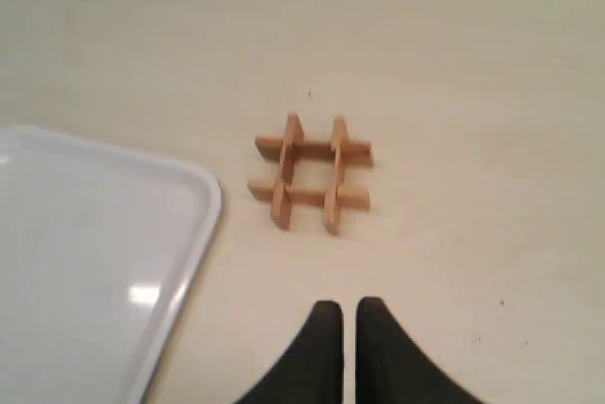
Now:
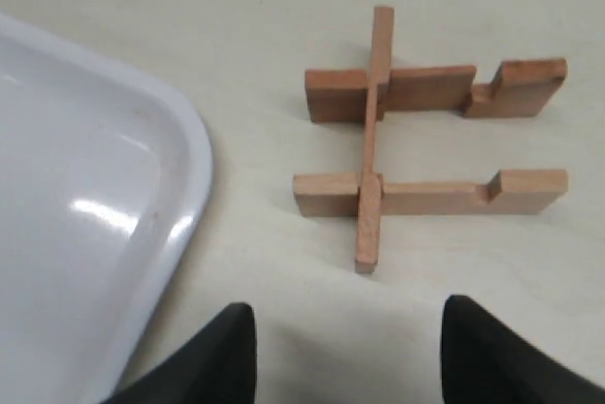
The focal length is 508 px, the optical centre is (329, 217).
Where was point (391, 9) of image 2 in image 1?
[296, 115]
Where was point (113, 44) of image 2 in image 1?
[170, 149]
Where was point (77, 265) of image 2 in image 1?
[163, 252]
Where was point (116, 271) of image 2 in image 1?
[181, 252]
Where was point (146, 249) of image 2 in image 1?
[194, 240]
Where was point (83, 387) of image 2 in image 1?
[170, 305]
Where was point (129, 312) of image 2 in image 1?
[189, 268]
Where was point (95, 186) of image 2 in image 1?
[168, 215]
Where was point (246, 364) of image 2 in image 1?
on the gripper
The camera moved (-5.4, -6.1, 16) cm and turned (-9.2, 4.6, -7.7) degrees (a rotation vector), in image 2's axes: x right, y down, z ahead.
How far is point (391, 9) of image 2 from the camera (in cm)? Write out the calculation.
In image 1: (296, 115)
Lens distortion: small
Corrected for the turn = (296, 115) rotated by (9.2, -4.6, 7.7) degrees = (273, 19)
Shift in x = 273 - 391 = -118 px
Pixels from centre = 273 - 329 = -56 px
Depth = (focal length * move right - pixels from centre * move ahead) / shift = (508 * (-5.4) - (-56) * 16) / (-118) = (-2743.2 - (-896)) / (-118) = -1847.2 / (-118) = 15.7 cm
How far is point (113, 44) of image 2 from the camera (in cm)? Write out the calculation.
In image 1: (170, 149)
Lens distortion: small
Corrected for the turn = (170, 149) rotated by (9.2, -4.6, 7.7) degrees = (134, 35)
Shift in x = 134 - 113 = 21 px
Pixels from centre = 134 - 329 = -195 px
Depth = (focal length * move right - pixels from centre * move ahead) / shift = (508 * (-5.4) - (-195) * 16) / 21 = (-2743.2 - (-3120)) / 21 = 376.8 / 21 = 17.9 cm
